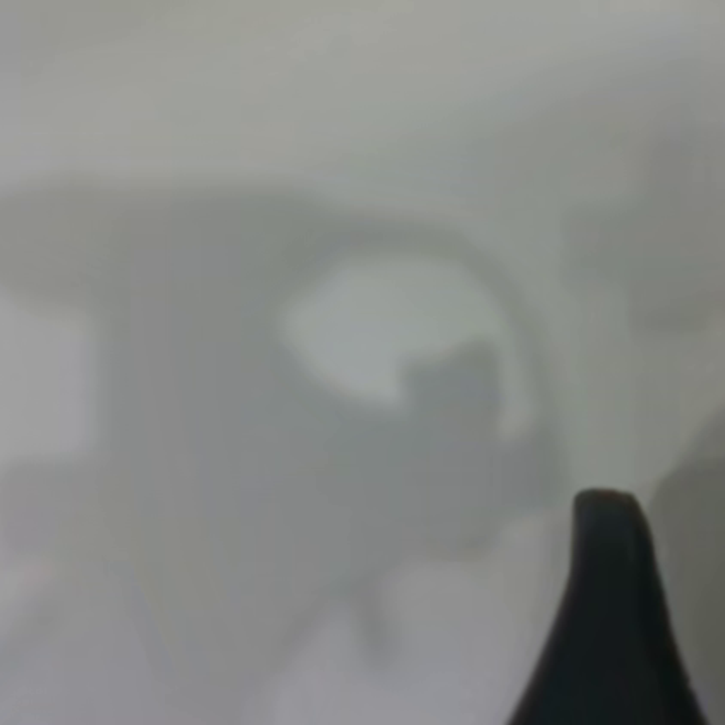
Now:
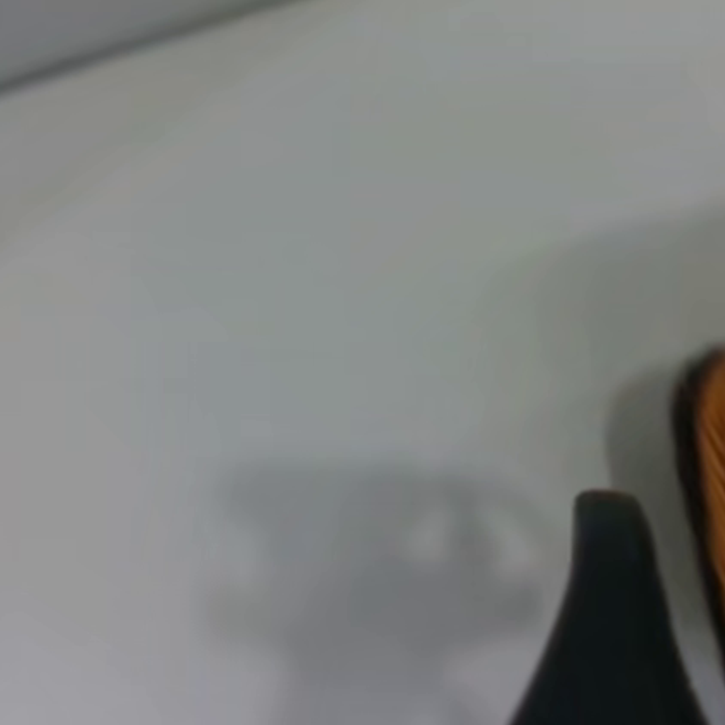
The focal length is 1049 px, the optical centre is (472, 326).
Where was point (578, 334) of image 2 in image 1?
[586, 386]
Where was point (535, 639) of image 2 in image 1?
out of view
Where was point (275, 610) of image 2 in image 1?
out of view
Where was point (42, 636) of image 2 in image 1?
out of view
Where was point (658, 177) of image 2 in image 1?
[719, 87]
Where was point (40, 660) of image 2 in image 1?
out of view
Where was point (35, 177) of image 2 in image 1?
out of view
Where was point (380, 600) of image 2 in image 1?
out of view
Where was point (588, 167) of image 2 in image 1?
[596, 68]
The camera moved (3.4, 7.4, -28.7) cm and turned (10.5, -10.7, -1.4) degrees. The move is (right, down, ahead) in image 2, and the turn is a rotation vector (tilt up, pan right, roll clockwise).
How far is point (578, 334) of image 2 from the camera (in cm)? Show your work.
In image 1: (586, 386)
Lens distortion: small
With the camera's turn undone = (586, 386) rotated by (-10.5, 10.7, 1.4) degrees = (794, 596)
Parallax in y = 596 - 334 = 262 px
Pixels from centre = 596 - 326 = 270 px
Depth = (focal length * move down - pixels from centre * move ahead) / parallax = (1049 * 7.4 - 270 * (-28.7)) / 262 = (7762.6 - (-7749)) / 262 = 15511.6 / 262 = 59.2 cm
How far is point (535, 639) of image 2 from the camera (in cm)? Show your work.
In image 1: out of view, so can't triangulate
Depth ≈ 55.9 cm
